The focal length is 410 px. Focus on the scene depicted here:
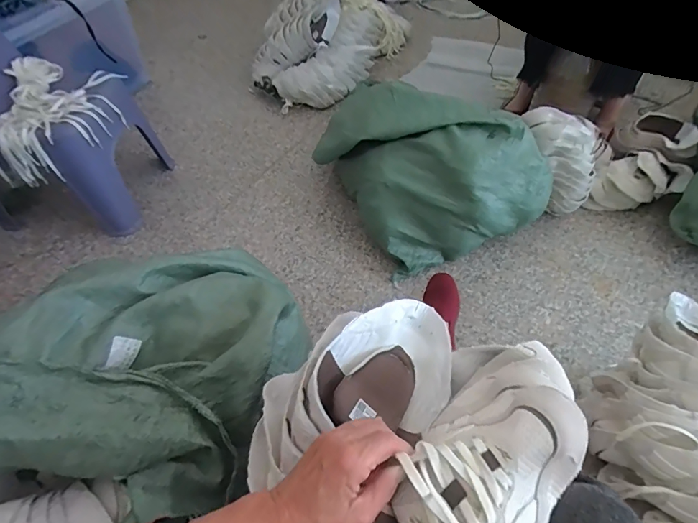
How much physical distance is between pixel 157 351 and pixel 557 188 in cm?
98.9

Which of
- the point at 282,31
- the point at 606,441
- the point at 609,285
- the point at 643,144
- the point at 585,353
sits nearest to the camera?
the point at 606,441

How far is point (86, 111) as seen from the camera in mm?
986

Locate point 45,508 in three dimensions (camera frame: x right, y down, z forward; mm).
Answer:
(-349, 283, 500)

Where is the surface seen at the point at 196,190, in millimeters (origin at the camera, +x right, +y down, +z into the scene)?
(-468, -223, 1275)

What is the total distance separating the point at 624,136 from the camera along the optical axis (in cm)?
125.3

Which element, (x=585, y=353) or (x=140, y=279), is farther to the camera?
(x=585, y=353)

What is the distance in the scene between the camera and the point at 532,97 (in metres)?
1.32

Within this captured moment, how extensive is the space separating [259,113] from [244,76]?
0.855ft

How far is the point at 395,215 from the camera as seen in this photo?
3.280 ft

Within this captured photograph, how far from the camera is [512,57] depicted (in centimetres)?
145.0

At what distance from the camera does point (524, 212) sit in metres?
0.99

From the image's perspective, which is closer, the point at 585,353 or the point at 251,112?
the point at 585,353

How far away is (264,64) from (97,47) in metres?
0.51

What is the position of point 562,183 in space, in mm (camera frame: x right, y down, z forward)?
(556, -204, 1031)

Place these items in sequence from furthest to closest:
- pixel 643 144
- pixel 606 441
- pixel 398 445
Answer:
pixel 643 144, pixel 606 441, pixel 398 445

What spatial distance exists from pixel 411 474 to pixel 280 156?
1199mm

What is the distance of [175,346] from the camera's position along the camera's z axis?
0.65 meters

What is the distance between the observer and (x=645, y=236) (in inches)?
44.40

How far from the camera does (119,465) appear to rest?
51.2 cm

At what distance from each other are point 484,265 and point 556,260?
0.20m

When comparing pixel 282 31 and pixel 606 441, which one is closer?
pixel 606 441

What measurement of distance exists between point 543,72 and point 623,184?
1.396 feet
